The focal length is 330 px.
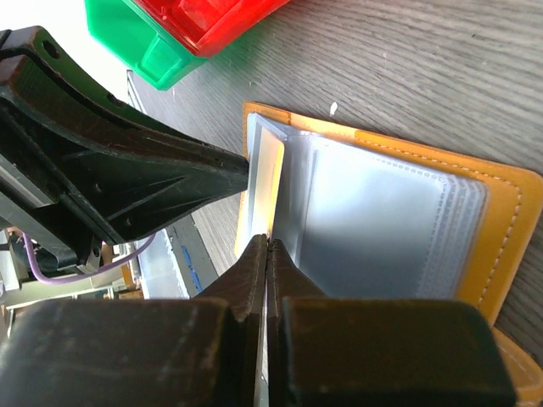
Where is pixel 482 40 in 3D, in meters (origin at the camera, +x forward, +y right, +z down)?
(0.081, 0.052, -0.040)

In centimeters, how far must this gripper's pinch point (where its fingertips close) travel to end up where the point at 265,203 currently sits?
1.9

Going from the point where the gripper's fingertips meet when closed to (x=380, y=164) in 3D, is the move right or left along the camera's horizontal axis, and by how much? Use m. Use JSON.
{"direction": "right", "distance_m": 0.037}

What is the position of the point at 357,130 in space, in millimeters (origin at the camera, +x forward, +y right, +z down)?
(119, 30, -26)

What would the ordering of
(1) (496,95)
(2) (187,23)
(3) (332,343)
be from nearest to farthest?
1. (3) (332,343)
2. (1) (496,95)
3. (2) (187,23)

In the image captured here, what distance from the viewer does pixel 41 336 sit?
0.105 feet

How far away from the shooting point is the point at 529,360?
0.259ft

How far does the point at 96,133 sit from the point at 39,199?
36 millimetres

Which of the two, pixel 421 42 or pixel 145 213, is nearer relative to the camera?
pixel 421 42

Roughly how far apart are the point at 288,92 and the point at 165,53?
0.101 m

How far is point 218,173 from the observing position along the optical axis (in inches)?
7.01

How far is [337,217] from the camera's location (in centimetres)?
12.4

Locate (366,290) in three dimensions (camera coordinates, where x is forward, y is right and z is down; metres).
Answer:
(0.114, 0.032, 0.030)

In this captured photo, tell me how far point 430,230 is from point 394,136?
0.111 feet

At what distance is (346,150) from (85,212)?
0.127 metres

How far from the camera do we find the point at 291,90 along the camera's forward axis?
0.158m

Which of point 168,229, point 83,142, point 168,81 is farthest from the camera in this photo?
point 168,229

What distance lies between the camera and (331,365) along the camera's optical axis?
0.101 feet

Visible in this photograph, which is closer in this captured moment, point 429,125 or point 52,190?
point 429,125

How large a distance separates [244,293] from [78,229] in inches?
4.90

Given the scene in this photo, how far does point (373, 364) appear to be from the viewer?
1.21 inches

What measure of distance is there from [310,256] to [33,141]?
11.7 centimetres

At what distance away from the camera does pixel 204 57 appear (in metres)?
0.176

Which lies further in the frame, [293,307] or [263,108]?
[263,108]

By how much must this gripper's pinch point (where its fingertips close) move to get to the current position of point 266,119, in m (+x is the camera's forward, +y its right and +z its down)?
(0.016, 0.000, -0.060)

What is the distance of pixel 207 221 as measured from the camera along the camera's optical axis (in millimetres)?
307

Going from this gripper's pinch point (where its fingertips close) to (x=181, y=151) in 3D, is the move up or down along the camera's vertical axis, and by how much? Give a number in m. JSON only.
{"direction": "up", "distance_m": 0.044}
